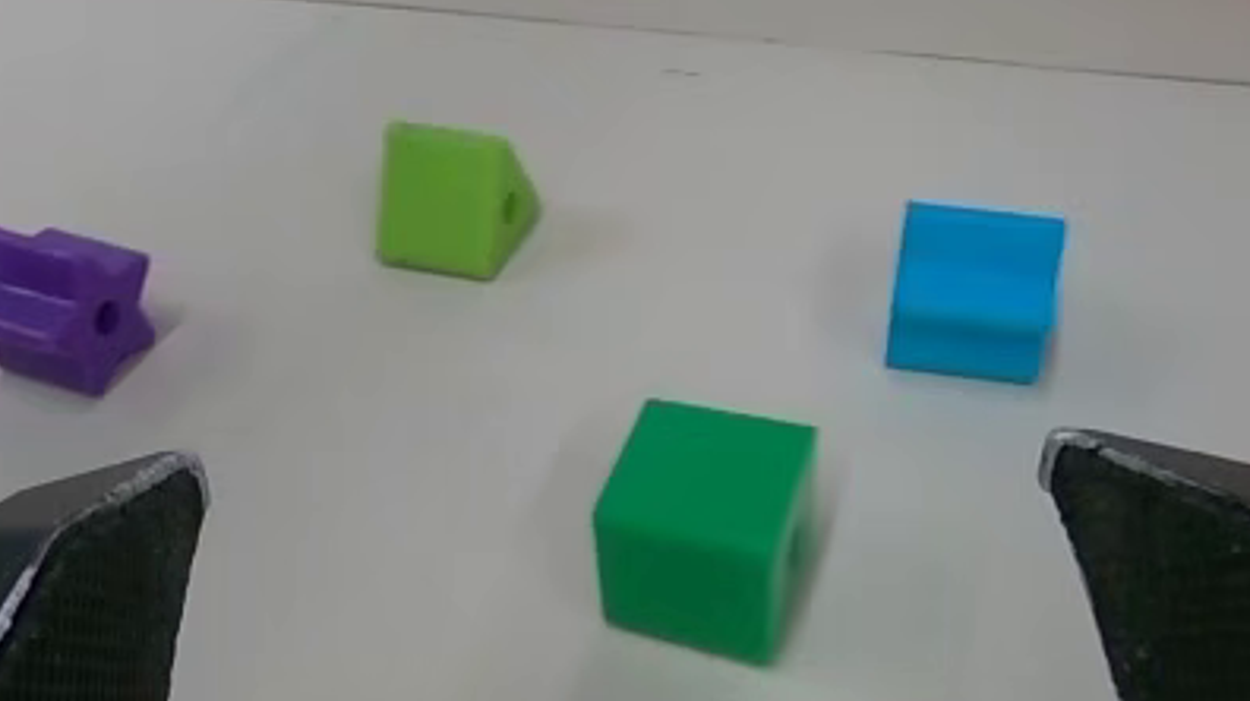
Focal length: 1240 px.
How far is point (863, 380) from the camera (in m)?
0.236
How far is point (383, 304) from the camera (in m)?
0.275
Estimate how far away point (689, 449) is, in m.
0.194
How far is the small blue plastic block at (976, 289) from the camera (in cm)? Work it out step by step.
Physical size ≈ 3.0 cm
Endpoints: (966, 373), (986, 210)
Apparent size = sqrt((986 - 966)^2 + (373 - 210)^2) = 164 px
Distance from the camera = focal length * physical size / apparent size = 1240 * 3.0 / 164 = 22.7 cm
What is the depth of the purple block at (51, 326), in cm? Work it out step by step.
Physical size ≈ 3.1 cm
Endpoints: (37, 376), (77, 237)
Apparent size = sqrt((77 - 37)^2 + (376 - 237)^2) = 145 px
Distance from the camera = focal length * physical size / apparent size = 1240 * 3.1 / 145 = 26.5 cm
